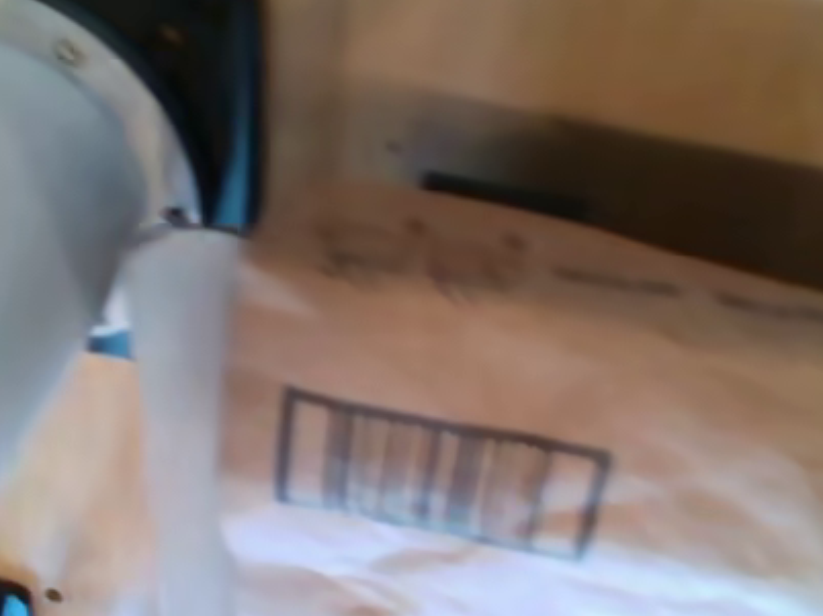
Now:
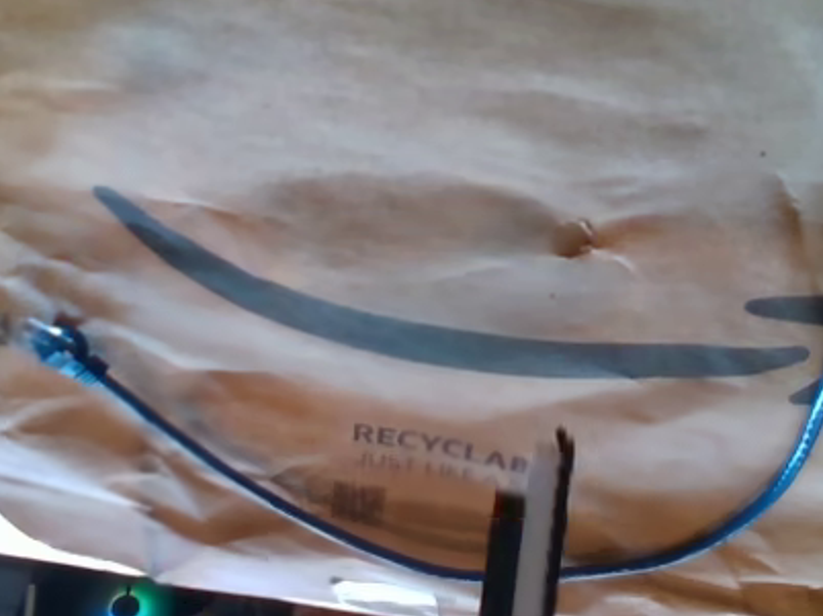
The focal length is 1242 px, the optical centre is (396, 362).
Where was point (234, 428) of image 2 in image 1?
out of view
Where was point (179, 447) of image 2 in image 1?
out of view
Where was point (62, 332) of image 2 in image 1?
out of view
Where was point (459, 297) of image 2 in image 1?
out of view
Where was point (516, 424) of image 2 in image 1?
out of view
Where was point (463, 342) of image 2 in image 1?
out of view
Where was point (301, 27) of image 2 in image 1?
out of view
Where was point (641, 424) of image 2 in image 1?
out of view
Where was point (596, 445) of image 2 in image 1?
out of view
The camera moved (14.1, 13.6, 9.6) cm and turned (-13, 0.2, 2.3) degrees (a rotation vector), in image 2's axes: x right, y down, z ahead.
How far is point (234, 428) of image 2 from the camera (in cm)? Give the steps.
In image 1: out of view, so can't triangulate
Depth: about 51.8 cm
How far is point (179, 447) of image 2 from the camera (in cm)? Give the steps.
In image 1: out of view, so can't triangulate
Depth: about 53.3 cm
